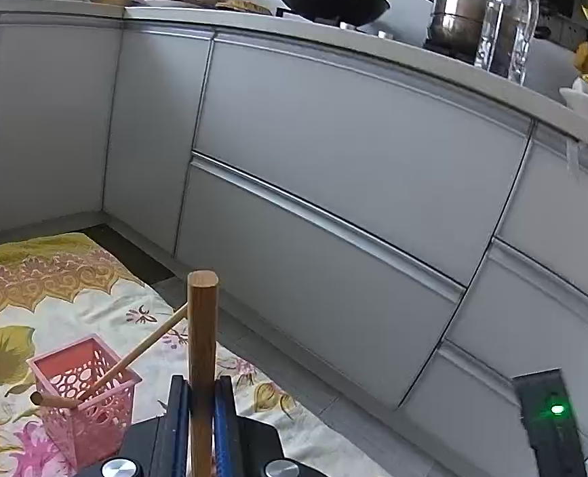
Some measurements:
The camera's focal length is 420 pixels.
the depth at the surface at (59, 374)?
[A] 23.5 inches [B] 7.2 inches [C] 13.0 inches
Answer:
[C] 13.0 inches
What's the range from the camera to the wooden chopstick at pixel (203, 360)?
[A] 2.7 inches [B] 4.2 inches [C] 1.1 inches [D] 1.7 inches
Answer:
[B] 4.2 inches
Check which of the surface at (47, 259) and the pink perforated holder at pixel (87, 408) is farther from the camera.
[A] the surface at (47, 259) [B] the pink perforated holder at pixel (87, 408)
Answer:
[A] the surface at (47, 259)
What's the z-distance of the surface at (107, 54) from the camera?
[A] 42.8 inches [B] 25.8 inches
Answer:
[A] 42.8 inches
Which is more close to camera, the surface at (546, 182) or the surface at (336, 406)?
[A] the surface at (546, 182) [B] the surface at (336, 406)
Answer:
[A] the surface at (546, 182)
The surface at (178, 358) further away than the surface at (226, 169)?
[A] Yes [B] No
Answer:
[B] No
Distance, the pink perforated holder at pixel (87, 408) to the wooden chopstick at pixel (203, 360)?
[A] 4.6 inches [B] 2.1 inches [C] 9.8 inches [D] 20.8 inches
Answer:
[C] 9.8 inches
